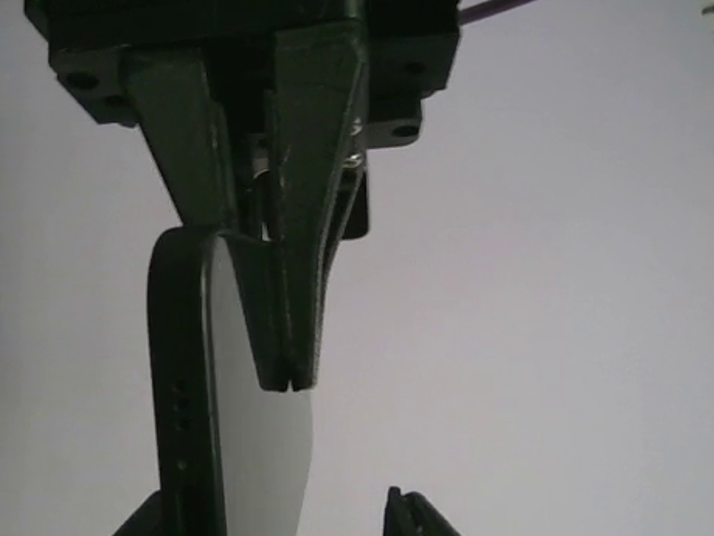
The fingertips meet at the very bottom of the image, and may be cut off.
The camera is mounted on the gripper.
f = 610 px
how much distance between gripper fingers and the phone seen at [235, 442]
0.02 metres.
